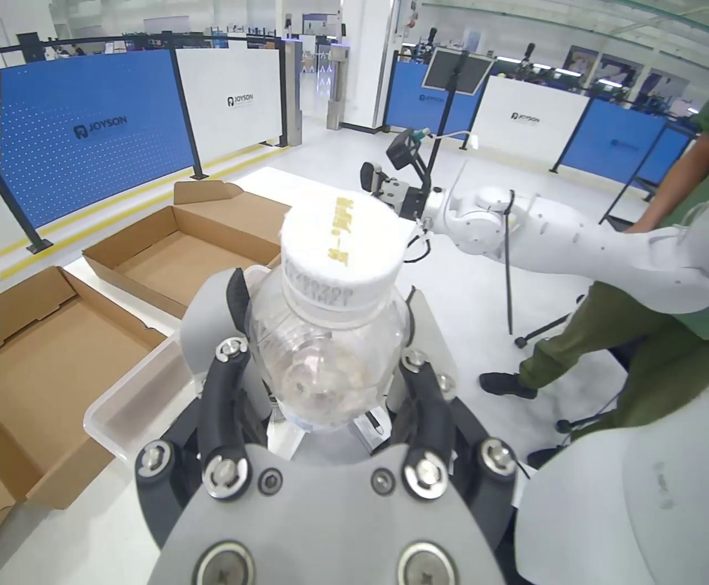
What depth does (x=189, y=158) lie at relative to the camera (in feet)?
8.554

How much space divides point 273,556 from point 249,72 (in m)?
3.899

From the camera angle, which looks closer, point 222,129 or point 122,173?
point 122,173

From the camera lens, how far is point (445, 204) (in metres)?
0.433

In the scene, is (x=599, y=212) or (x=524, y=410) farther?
(x=599, y=212)

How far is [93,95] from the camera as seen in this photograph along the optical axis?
1.664m

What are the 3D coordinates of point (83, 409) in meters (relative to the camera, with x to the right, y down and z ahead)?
(-0.347, 0.156, 0.339)

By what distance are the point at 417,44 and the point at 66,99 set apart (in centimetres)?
465.4

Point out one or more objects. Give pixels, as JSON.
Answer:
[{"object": "clear plastic bottle", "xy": [333, 353]}]

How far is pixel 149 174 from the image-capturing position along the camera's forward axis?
2.303 metres

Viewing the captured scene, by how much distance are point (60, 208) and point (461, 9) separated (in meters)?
5.538

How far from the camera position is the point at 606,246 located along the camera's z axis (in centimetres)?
37.3

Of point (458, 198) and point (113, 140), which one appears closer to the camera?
point (458, 198)

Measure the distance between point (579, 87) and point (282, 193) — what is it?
15.505 feet

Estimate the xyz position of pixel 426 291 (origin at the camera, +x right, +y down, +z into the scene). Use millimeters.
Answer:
(580, -29, 1702)

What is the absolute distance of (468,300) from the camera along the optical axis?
5.501 ft

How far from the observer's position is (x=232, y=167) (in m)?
3.022

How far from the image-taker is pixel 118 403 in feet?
0.929
